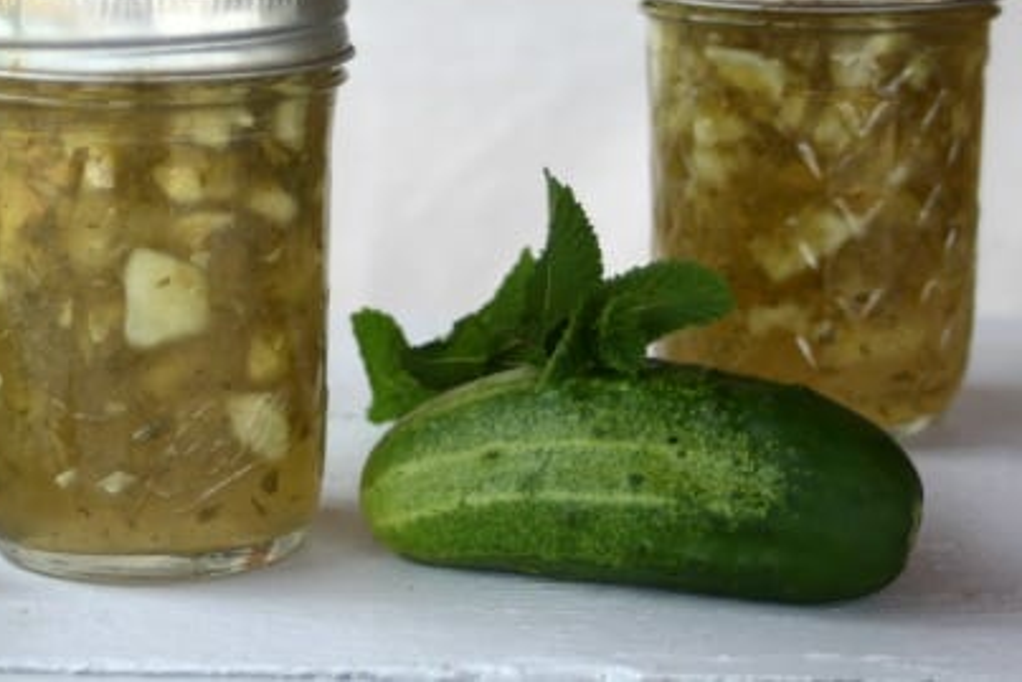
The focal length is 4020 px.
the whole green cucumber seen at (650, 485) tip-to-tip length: 92 mm
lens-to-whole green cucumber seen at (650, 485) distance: 662 mm
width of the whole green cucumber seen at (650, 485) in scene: 36 mm
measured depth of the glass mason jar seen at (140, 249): 661 mm
